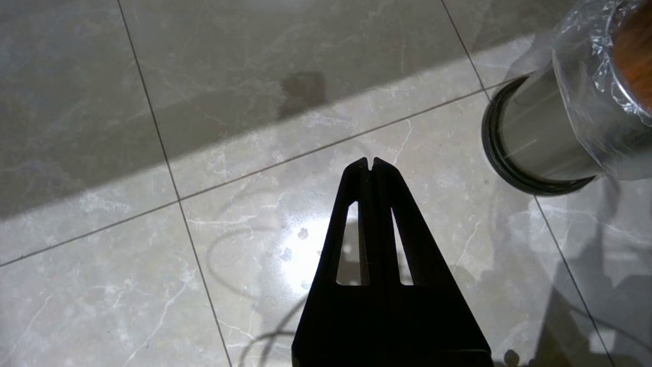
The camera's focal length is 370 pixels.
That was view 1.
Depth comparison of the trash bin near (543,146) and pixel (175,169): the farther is pixel (175,169).
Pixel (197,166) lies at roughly 694 mm from the camera.
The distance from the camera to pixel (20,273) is 667 mm.
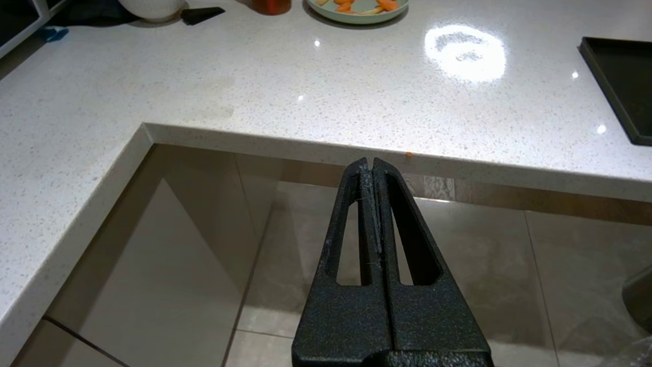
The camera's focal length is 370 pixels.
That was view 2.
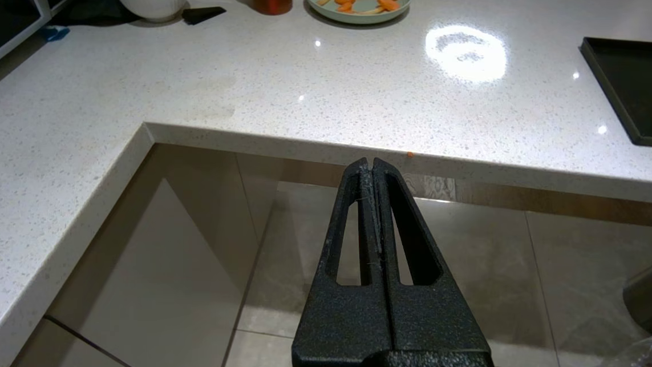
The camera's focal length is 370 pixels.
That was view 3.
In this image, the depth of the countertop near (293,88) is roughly 534 mm.
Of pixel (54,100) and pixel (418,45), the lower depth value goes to pixel (54,100).
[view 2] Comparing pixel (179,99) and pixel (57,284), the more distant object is pixel (179,99).
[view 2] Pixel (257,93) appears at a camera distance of 527 mm.
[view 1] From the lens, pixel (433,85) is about 718 mm away.
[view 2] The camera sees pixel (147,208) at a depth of 538 mm.
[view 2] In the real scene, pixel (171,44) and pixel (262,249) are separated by 870 mm, point to point.
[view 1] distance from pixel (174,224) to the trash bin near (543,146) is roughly 626 mm
